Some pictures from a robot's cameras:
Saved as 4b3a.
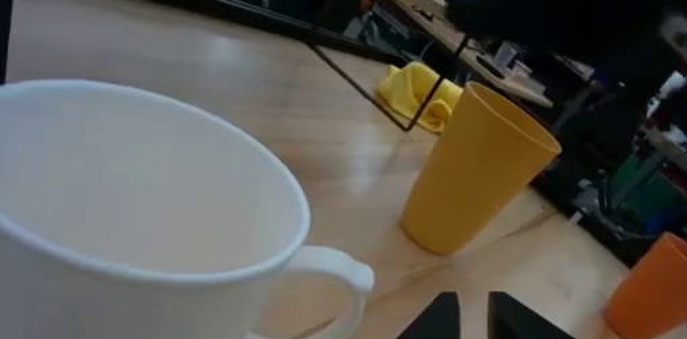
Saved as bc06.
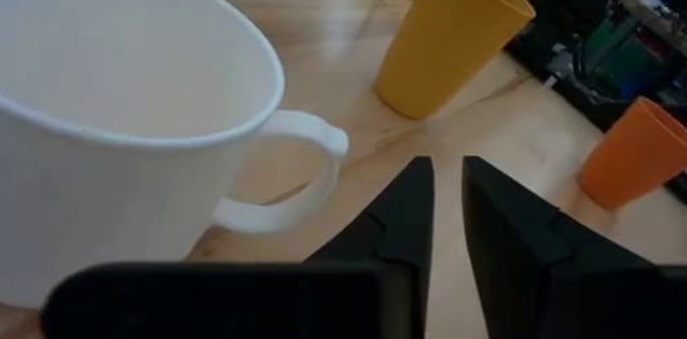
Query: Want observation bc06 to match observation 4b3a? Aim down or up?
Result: up
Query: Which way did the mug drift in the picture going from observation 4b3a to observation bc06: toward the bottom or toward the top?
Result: toward the top
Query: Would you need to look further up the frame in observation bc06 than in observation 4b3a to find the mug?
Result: yes
